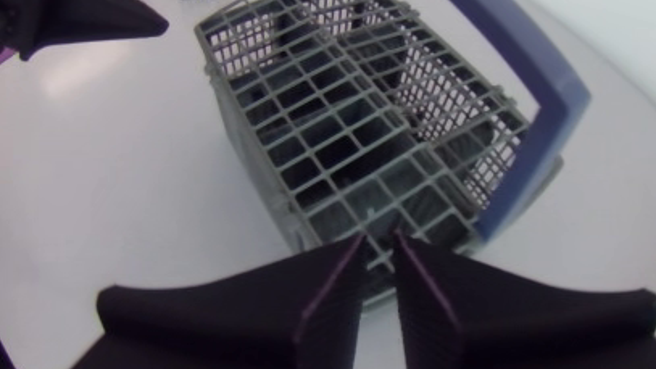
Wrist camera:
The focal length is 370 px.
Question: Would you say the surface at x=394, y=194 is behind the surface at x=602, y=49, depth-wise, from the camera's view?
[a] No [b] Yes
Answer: a

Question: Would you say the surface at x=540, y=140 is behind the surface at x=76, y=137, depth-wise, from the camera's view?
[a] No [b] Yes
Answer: a

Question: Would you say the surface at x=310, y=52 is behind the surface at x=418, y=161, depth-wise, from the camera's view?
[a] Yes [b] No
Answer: a

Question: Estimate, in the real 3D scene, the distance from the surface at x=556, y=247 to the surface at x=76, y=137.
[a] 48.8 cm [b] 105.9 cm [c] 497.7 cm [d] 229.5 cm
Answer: a

